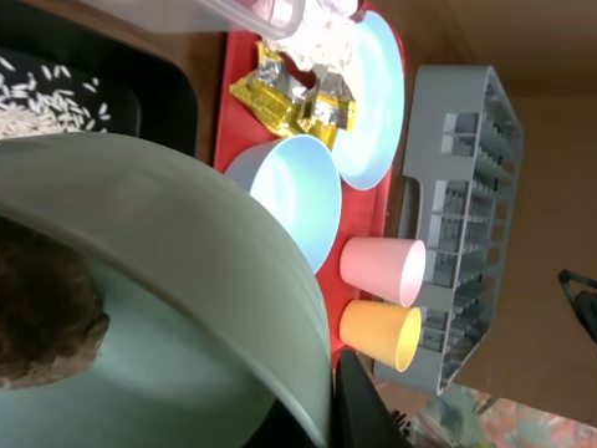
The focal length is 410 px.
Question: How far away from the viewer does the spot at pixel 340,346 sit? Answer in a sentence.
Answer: It's roughly 49.8 cm from the lens.

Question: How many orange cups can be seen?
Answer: There is one orange cup.

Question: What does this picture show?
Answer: A close-up view of a large pale green rounded object fills the lower left, with colourful cups, a light blue plate, gold wrappers and a grey rack beyond it.

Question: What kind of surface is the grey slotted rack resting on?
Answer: It is resting on a brown surface.

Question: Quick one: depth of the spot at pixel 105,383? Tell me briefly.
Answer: Looks like 13.3 cm.

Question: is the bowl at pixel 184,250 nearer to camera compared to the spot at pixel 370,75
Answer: Yes

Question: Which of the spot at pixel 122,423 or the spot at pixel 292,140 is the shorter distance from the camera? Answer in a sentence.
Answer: The spot at pixel 122,423 is nearer.

